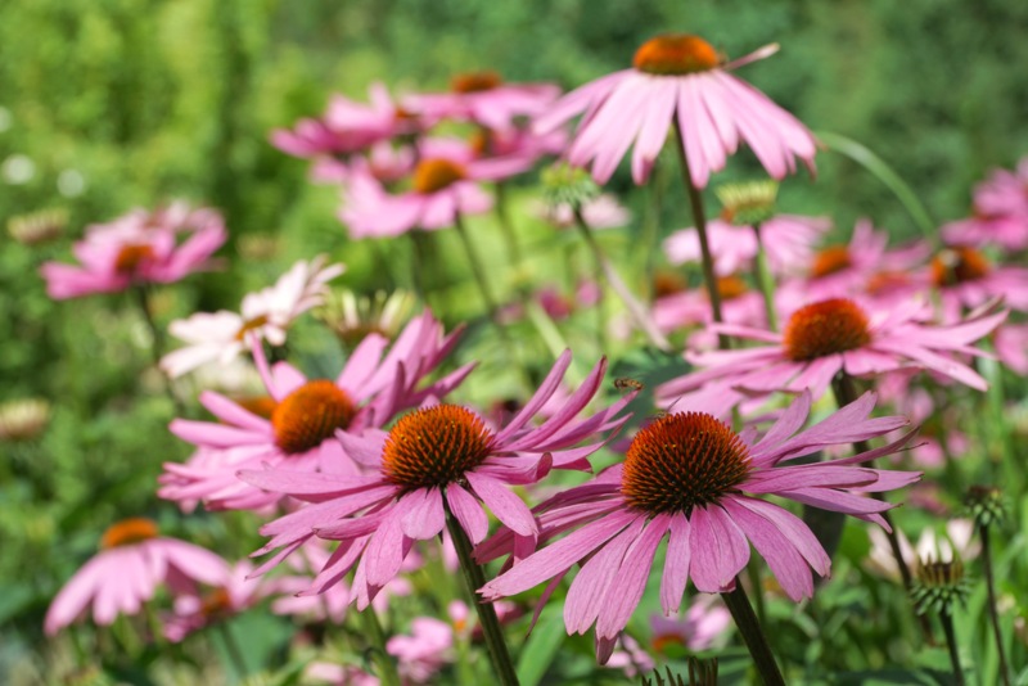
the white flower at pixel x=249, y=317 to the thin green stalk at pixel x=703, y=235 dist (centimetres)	19.1
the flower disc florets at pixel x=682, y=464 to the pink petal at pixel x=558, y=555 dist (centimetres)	4.2
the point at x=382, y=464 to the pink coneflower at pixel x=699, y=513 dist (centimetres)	9.3
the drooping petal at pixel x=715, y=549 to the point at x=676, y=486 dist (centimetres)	3.3
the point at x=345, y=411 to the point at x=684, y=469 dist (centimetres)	15.1
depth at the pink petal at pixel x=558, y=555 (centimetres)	41.2
